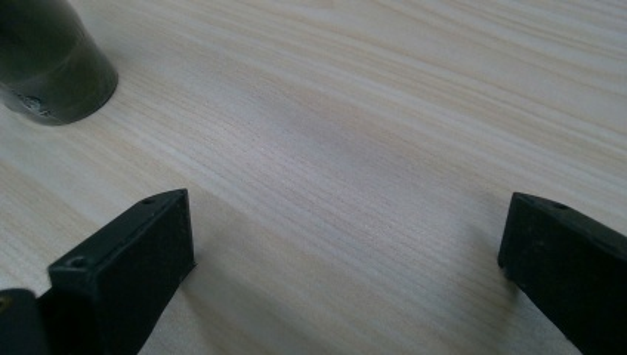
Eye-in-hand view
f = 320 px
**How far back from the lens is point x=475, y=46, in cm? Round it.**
14 cm

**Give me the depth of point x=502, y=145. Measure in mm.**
114 mm

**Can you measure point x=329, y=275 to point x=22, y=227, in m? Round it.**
0.10 m

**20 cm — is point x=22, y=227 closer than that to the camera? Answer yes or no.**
yes

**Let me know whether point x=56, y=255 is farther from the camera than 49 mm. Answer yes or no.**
yes

